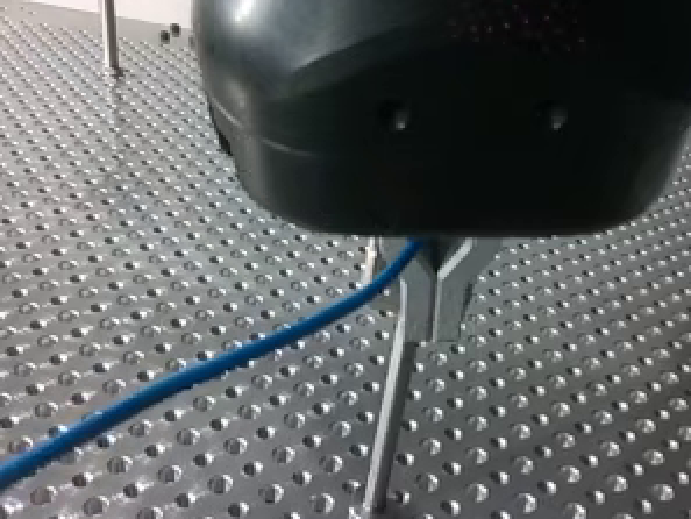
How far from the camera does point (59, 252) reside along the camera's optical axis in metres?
0.397

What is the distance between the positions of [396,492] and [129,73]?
48.3 centimetres

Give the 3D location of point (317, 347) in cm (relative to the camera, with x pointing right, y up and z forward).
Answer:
(-1.4, -4.4, 34.8)

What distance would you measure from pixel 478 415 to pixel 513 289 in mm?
113

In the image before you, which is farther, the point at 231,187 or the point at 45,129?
the point at 45,129

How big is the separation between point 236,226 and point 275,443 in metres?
0.180

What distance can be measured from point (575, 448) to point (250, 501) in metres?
0.146

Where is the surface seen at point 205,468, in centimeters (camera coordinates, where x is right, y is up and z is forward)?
(-5.5, -8.3, 28.0)

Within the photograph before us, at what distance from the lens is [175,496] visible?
0.267 m

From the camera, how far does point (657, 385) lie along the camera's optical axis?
0.353 meters

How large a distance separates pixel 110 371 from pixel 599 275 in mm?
291

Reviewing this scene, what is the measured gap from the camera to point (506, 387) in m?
0.338

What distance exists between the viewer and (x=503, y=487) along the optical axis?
28.6cm

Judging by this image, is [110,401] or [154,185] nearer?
[110,401]

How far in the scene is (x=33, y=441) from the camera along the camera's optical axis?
28.4cm

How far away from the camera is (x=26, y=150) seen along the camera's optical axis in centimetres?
49.1

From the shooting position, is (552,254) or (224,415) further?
(552,254)

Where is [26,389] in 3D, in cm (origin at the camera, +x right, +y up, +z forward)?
(-13.5, -5.6, 30.7)

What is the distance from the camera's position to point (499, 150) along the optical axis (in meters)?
0.081

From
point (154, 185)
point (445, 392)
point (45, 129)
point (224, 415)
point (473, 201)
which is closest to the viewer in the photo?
point (473, 201)

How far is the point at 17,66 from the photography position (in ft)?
2.023

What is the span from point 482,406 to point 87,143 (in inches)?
13.45

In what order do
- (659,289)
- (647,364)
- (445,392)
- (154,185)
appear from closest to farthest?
(445,392), (647,364), (659,289), (154,185)
